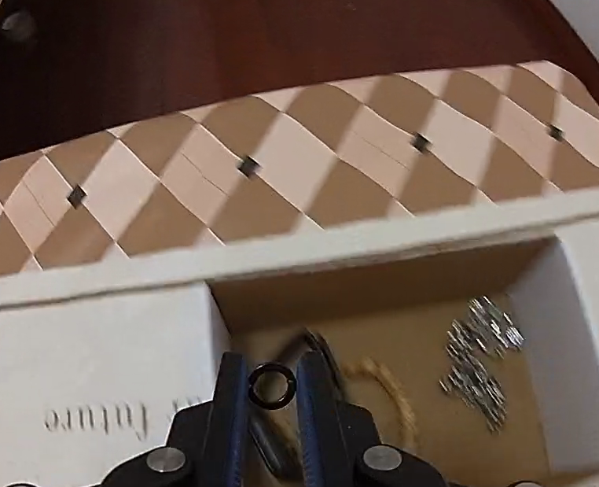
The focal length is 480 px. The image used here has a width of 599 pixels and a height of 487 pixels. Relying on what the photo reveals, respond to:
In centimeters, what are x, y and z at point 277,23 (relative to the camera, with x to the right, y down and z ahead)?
(-4.7, -51.3, 104.9)

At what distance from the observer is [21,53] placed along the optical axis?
3.377ft

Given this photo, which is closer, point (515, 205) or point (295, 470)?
point (295, 470)

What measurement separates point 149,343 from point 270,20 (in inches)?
38.76

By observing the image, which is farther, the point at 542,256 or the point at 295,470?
the point at 542,256

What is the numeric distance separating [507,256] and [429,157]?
0.113 m

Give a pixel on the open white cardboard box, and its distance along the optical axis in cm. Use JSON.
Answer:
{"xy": [584, 335], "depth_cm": 19.9}

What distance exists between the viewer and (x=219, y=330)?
0.733ft

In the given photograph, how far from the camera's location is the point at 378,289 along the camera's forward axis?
0.784 feet

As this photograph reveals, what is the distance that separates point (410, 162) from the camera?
0.318m

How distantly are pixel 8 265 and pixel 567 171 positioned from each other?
1.321ft

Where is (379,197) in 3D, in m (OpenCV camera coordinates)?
(0.051, -0.029, 0.306)

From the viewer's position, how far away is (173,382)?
0.825ft

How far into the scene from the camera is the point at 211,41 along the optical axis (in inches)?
40.32

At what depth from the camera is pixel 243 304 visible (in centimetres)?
22.9

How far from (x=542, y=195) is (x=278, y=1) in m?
0.993

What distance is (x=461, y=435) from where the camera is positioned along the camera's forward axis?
9.40 inches
